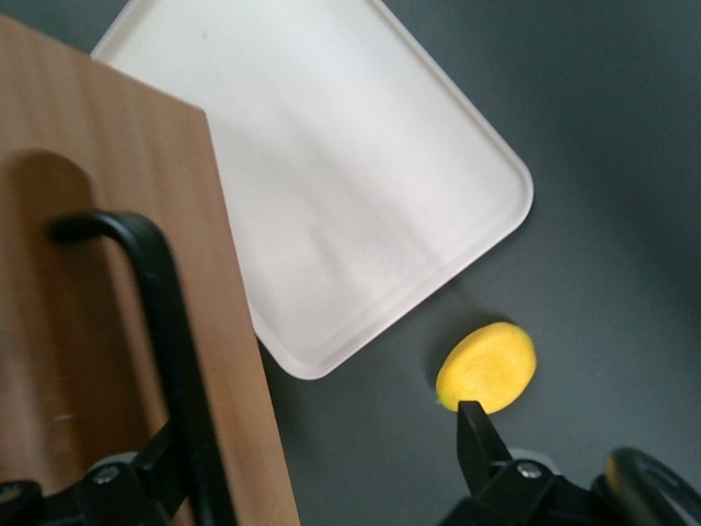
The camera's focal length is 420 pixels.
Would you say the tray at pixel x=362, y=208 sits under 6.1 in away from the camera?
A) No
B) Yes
A
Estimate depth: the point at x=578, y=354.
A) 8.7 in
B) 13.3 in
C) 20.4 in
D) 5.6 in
B
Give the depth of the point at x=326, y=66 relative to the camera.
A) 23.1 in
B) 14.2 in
B
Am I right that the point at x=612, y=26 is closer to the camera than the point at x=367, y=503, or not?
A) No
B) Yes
B
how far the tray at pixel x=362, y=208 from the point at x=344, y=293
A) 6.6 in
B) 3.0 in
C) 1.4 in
B
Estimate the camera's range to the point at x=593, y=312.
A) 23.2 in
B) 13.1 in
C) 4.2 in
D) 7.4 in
B
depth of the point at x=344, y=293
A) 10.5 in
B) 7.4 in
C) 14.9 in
C
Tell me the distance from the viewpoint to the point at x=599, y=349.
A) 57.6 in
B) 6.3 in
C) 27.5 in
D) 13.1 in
D
